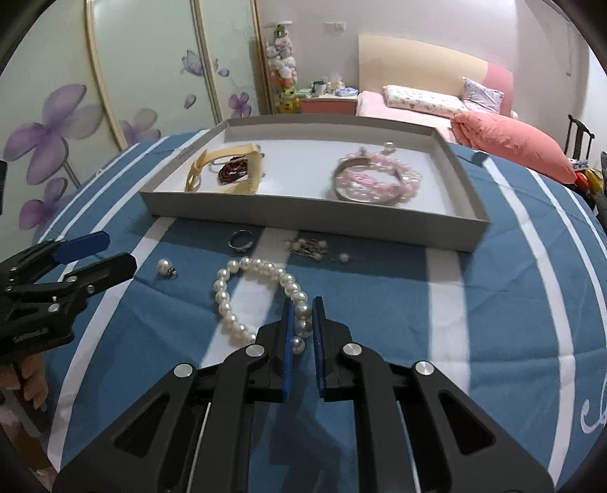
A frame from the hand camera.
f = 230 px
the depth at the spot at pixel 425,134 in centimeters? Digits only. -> 26.8
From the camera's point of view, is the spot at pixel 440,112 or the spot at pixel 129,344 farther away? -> spot at pixel 440,112
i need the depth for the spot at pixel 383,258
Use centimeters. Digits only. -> 16.0
